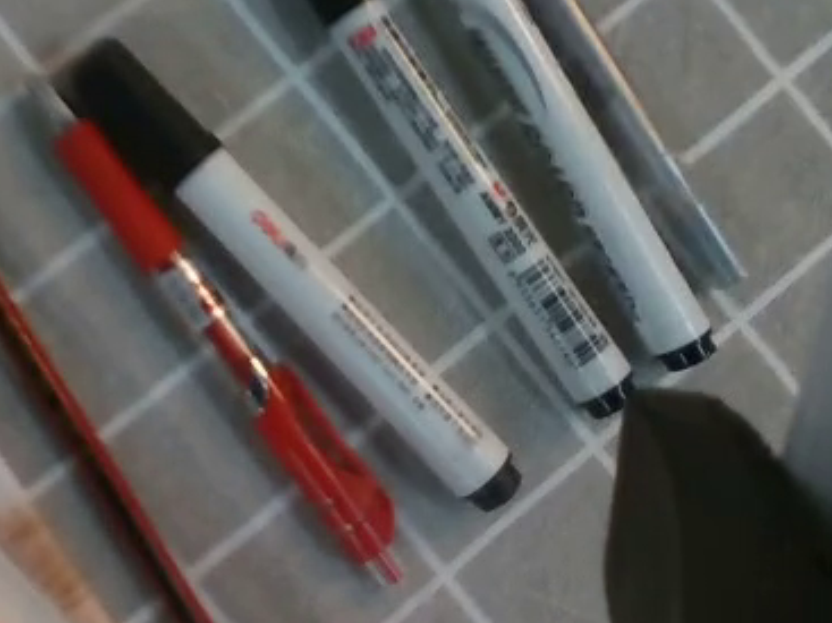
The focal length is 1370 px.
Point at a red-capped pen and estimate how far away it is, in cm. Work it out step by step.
Location: (343, 490)
Edges: (36, 80), (401, 569)
Apparent span = sqrt((401 - 36)^2 + (569 - 80)^2) = 610 px
Real span: about 14.3 cm
Distance from the camera = focal length * real span / apparent span = 1370 * 14.3 / 610 = 32.1 cm
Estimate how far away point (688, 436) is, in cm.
10.4
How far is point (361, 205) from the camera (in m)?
0.329
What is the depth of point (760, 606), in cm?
7.9
